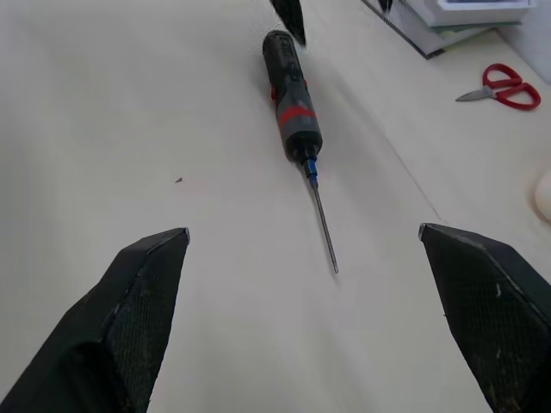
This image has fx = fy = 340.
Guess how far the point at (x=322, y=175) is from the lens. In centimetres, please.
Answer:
About 31.1 cm from the camera.
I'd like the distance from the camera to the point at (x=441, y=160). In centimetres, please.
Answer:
About 37.3 cm.
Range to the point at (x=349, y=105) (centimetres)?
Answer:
37.4 cm or so.
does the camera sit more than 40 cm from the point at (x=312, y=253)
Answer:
Nope
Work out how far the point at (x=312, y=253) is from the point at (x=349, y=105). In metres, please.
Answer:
About 0.193 m, straight-line.
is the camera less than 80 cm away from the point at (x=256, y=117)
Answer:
Yep
